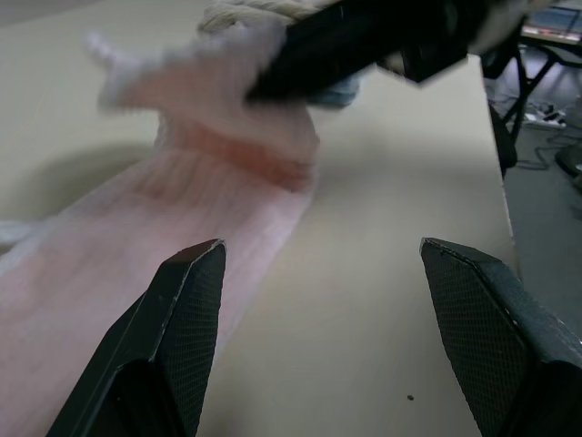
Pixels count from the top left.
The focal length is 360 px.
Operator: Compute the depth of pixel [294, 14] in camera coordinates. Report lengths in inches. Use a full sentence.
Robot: The depth of pixel [294, 14] is 13.2 in.
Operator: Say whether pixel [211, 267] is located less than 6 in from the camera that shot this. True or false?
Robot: true
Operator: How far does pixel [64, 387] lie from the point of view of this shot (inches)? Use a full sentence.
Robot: The z-distance from the camera to pixel [64, 387] is 5.4 in.
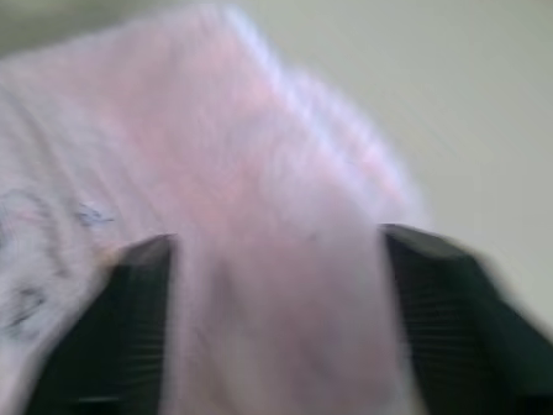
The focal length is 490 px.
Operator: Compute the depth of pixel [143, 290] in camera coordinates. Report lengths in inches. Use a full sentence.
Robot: The depth of pixel [143, 290] is 3.0 in.
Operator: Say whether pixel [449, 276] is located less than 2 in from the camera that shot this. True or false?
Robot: false
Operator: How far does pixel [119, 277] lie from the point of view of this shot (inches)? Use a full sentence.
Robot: The z-distance from the camera to pixel [119, 277] is 3.0 in.
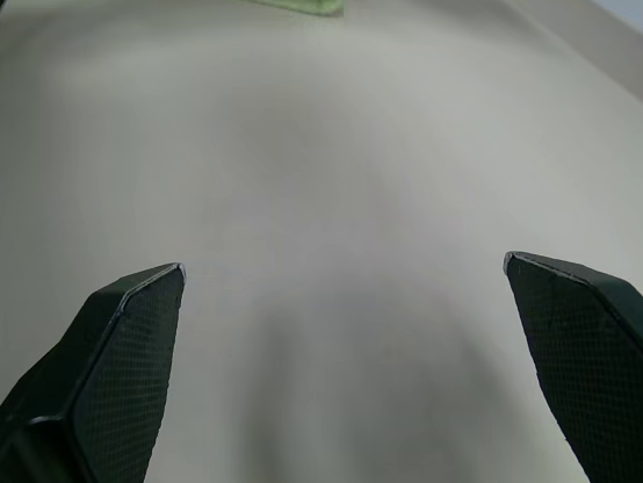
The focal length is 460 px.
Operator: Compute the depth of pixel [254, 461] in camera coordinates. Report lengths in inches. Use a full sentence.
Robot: The depth of pixel [254, 461] is 5.7 in.
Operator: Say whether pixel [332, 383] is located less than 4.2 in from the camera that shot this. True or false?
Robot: false
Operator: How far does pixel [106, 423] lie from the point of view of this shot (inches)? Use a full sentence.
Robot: The z-distance from the camera to pixel [106, 423] is 2.4 in.
